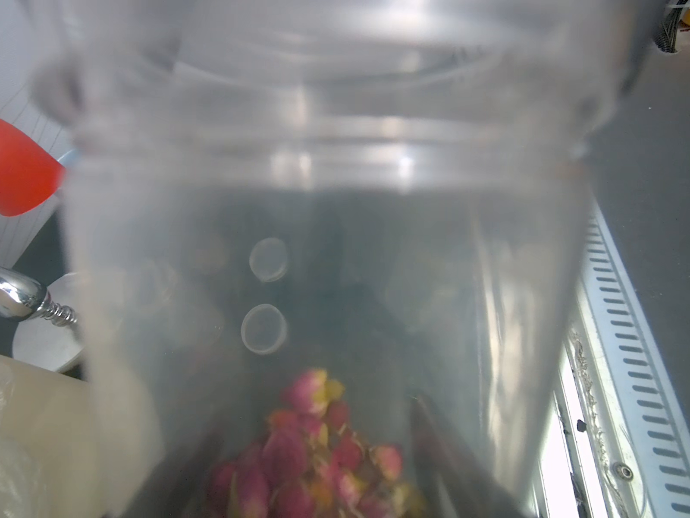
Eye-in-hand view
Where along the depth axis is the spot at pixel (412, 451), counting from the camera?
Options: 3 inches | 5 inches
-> 5 inches
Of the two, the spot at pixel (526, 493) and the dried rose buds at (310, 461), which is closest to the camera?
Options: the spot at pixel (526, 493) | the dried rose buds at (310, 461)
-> the dried rose buds at (310, 461)
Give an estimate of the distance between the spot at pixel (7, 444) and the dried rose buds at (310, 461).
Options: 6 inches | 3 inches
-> 6 inches
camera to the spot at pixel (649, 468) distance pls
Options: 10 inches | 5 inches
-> 10 inches
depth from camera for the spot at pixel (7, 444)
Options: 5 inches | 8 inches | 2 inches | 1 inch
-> 5 inches
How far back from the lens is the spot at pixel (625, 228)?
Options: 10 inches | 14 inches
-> 14 inches
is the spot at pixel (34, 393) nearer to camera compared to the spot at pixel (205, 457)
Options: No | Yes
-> No
